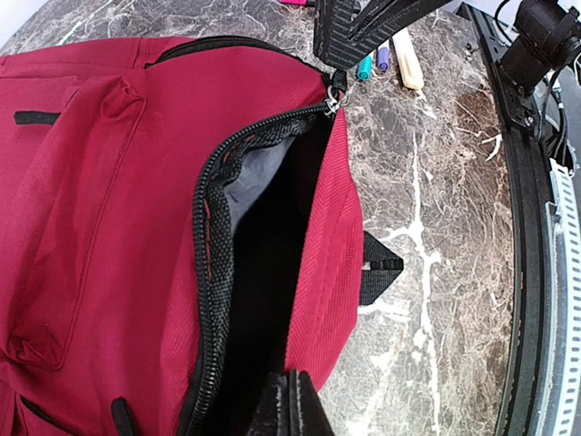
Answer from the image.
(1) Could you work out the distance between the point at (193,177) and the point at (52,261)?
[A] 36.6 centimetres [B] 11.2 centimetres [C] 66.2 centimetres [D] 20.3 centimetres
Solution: B
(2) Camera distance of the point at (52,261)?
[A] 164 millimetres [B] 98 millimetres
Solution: A
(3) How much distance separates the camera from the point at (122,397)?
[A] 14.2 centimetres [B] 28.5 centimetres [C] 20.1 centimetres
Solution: A
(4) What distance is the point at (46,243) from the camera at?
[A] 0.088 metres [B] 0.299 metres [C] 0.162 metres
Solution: C
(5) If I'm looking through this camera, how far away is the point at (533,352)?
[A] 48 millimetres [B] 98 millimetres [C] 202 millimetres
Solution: C
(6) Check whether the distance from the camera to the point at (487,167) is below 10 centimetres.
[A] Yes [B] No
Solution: B
